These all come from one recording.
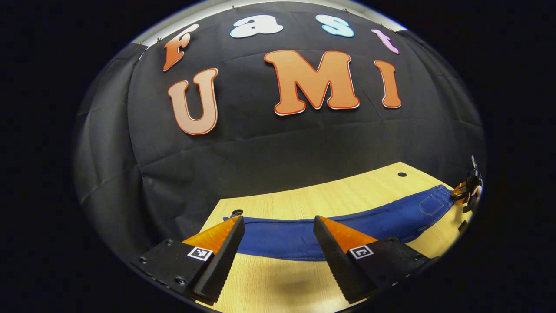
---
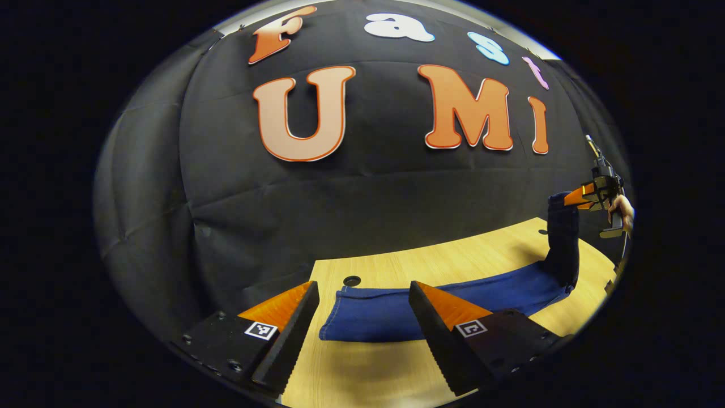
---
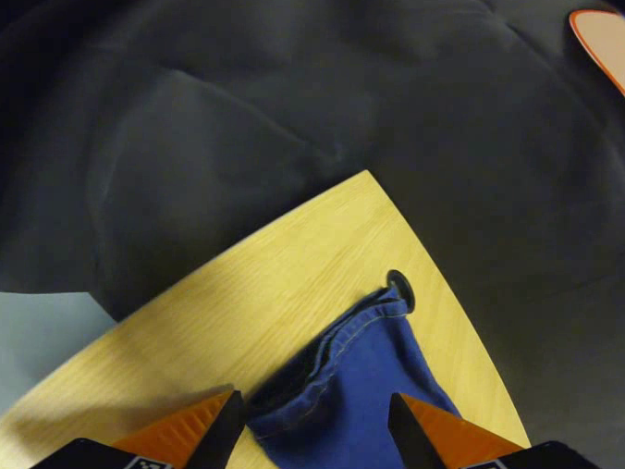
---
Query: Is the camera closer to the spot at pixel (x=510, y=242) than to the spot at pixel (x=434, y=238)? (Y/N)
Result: Y
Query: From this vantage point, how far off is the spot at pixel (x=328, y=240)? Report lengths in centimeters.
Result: 31.2
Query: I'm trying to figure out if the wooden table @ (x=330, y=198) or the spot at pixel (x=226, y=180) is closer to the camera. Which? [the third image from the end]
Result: wooden table @ (x=330, y=198)
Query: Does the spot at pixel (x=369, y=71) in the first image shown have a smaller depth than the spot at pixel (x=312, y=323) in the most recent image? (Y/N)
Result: N
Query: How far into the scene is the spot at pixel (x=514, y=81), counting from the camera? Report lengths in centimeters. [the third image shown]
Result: 26.3
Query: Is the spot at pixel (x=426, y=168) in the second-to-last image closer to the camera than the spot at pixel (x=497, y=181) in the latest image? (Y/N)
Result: N
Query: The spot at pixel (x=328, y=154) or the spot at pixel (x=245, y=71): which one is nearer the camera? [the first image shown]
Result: spot at pixel (x=245, y=71)
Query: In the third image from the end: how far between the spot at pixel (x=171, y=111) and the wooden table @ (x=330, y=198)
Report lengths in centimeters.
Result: 87.3
